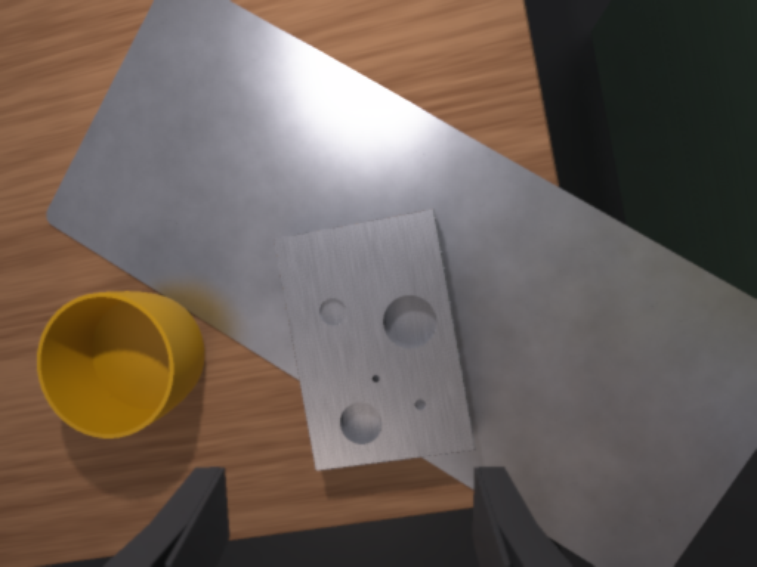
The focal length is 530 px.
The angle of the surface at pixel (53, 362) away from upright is 1°.
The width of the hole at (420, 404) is 0.3 inches.
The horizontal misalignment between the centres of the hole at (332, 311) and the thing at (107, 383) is 7.1 inches.
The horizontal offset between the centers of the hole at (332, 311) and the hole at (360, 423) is 3.6 inches.
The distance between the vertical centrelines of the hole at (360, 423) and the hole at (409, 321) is 3.6 inches.
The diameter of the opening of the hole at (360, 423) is 1.3 inches.
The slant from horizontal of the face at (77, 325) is 86°.
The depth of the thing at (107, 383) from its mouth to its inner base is 2.2 inches.
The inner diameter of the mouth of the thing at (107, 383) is 4.3 inches.
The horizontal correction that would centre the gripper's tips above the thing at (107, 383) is 9.4 inches.
